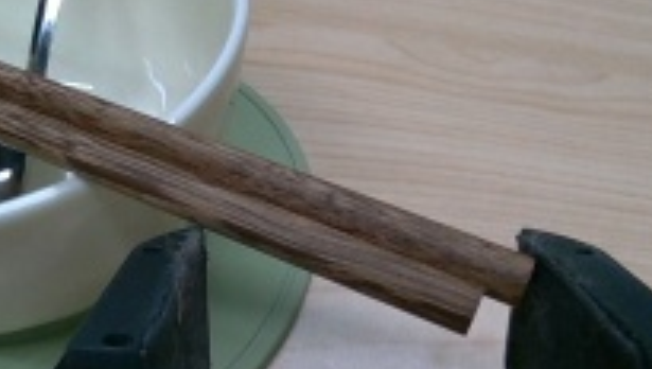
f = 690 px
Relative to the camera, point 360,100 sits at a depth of 0.232m.
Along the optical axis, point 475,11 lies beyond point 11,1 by 0.079m.
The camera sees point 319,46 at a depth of 0.250m.
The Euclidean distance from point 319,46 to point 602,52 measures 0.102m.
